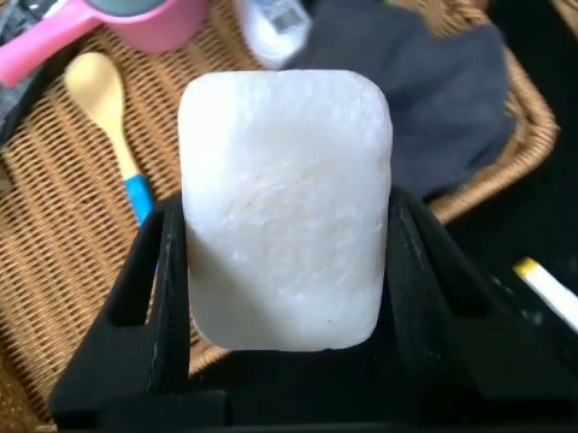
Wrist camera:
**From the spoon at (107, 108), how far is the point at (134, 177)?
A) 8.5 centimeters B) 6.1 centimeters**
B

**Quick sanity check: the point at (225, 414) more than 10 centimeters out from the camera?
A) Yes B) No**
B

**Say which is more distant from the camera: the point at (288, 79) or the spoon at (107, 108).
A) the spoon at (107, 108) B) the point at (288, 79)**
A

**If you measured straight from the point at (205, 194) to the point at (288, 79) with a ruler, what would you get?
A) 2.0 centimeters B) 6.6 centimeters C) 1.1 centimeters D) 3.6 centimeters**
D

**depth of the point at (320, 137)
A) 16.2 centimeters B) 10.1 centimeters C) 26.0 centimeters**
B

**how far away is the point at (134, 177) from the camera in this shot
A) 27.5 centimeters B) 73.7 centimeters C) 120.6 centimeters D) 45.0 centimeters**
A

**Find the difference in distance from the camera, the point at (456, 201) versus the point at (205, 194).
A) 12.2 centimeters B) 5.7 centimeters C) 26.1 centimeters D) 55.9 centimeters**
A

